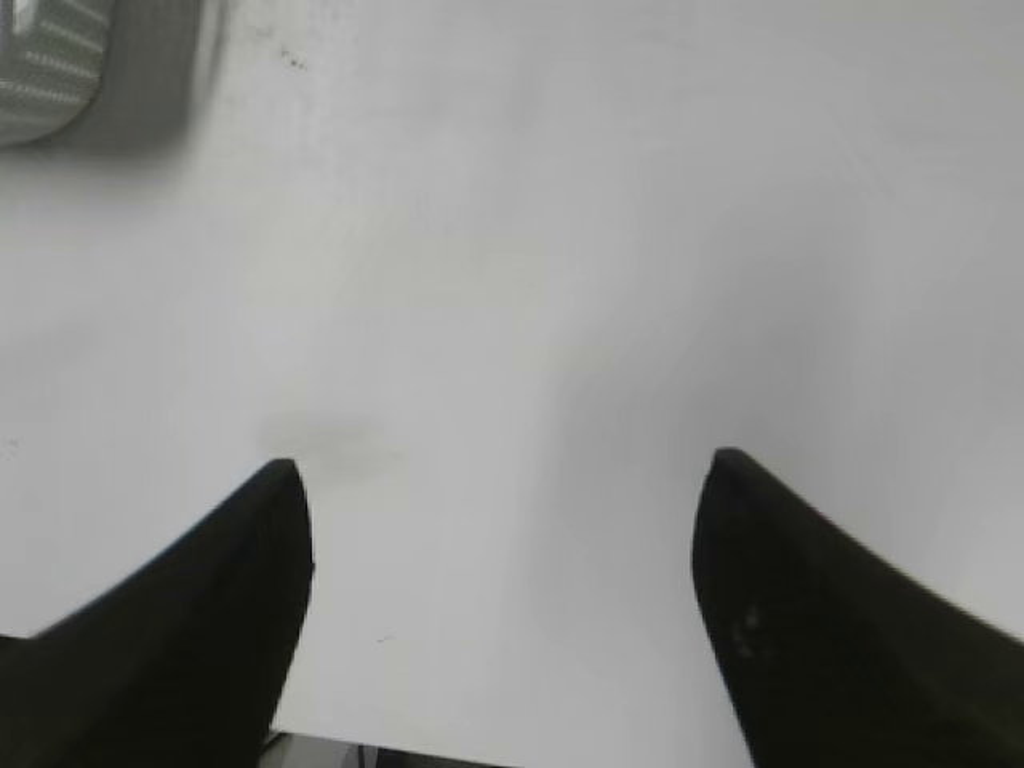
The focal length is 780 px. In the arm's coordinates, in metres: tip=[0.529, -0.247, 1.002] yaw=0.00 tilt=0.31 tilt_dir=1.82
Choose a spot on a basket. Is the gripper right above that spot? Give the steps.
Basket: at (48, 66)
Where the gripper would land: (537, 350)
Gap right in the picture ~ -0.164 m
Gap up in the picture ~ 0.104 m
Picture right, in the arm's axes = (cos(yaw), sin(yaw)) = (cos(0.00), sin(0.00)) = (1.000, 0.000)
Picture up, in the arm's axes = (-sin(yaw), cos(yaw)) = (0.000, 1.000)
Move = gap right * picture right + gap up * picture up = -0.164 * (1.000, 0.000) + 0.104 * (0.000, 1.000) = (-0.164, 0.104) m
Target = tip + move = (0.529, -0.247) + (-0.164, 0.104) = (0.365, -0.143) m
Length of the move = sqrt((-0.164)**2 + 0.104**2) = 0.194 m
Lined up (within 0.02 m)? 0.194 >= 0.02, so no
